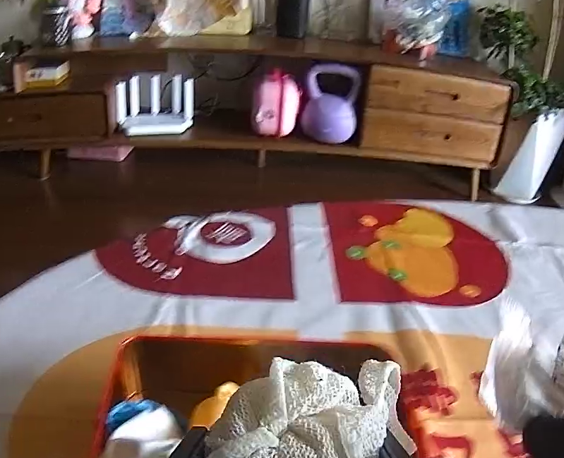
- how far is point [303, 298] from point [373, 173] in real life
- Approximately 4.8ft.
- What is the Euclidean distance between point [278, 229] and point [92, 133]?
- About 4.3ft.
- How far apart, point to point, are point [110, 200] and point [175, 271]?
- Straight line: 4.1ft.
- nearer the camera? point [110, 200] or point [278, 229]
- Point [278, 229], by the look of it.
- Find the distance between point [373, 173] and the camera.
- I'd estimate 6.2ft.
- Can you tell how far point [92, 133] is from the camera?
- It's roughly 5.6ft from the lens.
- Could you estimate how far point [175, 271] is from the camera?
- About 1.7ft.
